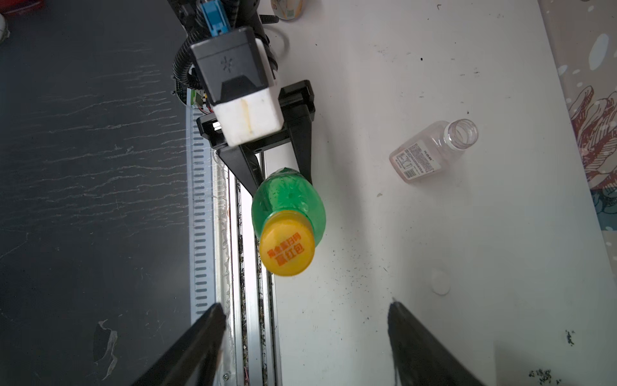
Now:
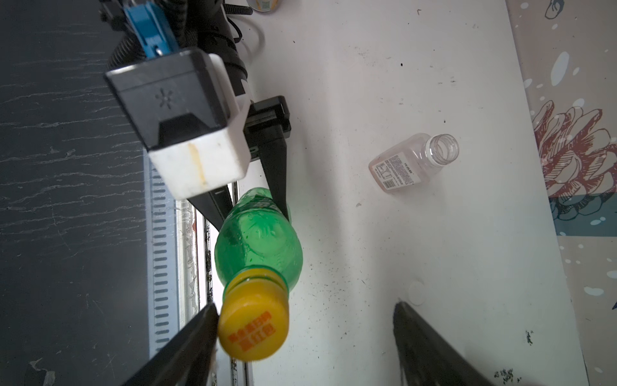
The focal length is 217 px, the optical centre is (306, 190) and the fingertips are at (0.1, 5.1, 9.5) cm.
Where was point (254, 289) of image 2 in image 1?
[287, 217]
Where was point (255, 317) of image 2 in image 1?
[288, 236]
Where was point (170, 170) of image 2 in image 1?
[227, 121]
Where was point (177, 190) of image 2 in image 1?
[231, 137]
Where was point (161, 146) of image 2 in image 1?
[222, 101]
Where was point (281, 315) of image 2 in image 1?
[309, 239]
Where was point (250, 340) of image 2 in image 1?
[284, 256]
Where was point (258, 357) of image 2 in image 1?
[290, 272]
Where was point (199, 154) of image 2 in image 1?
[248, 107]
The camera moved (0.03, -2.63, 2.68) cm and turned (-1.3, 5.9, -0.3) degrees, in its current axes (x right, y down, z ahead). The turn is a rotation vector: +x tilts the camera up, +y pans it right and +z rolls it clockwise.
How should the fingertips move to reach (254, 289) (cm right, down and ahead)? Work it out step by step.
In image 1: (287, 217)
Lens distortion: small
Without the rotation = (287, 217) rotated by (1.3, -5.9, 0.3) degrees = (264, 212)
Shift in y = 212 - 289 = -77 px
Pixels from centre = 212 - 190 = 22 px
Depth = (focal length * move down - pixels from centre * move ahead) / shift = (217 * (-2.63) - 22 * 2.68) / (-77) = (-570.71 - 58.96) / (-77) = -629.67 / (-77) = 8.2 cm
Right of the camera: about -2.0 cm
Down from the camera: about 3.5 cm
From the fingertips = (right, down, depth) - fingertips = (-2.0, 3.5, 8.2) - (0.1, 5.1, 9.5) = (-2.1, -1.6, -1.3) cm
If I closed now, would that point be between the fingertips? no
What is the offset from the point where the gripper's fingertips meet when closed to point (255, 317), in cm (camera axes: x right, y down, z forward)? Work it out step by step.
In image 1: (288, 236)
Lens distortion: small
Without the rotation = (288, 236) rotated by (1.3, -5.9, 0.3) degrees = (265, 231)
Shift in y = 231 - 317 = -86 px
Pixels from centre = 231 - 190 = 41 px
Depth = (focal length * move down - pixels from centre * move ahead) / shift = (217 * (-2.63) - 41 * 2.68) / (-86) = (-570.71 - 109.88) / (-86) = -680.59 / (-86) = 7.9 cm
Right of the camera: about -1.9 cm
Down from the camera: about 4.3 cm
From the fingertips = (right, down, depth) - fingertips = (-1.9, 4.3, 7.9) - (0.1, 5.1, 9.5) = (-2.0, -0.8, -1.6) cm
If I closed now, would that point be between the fingertips? maybe
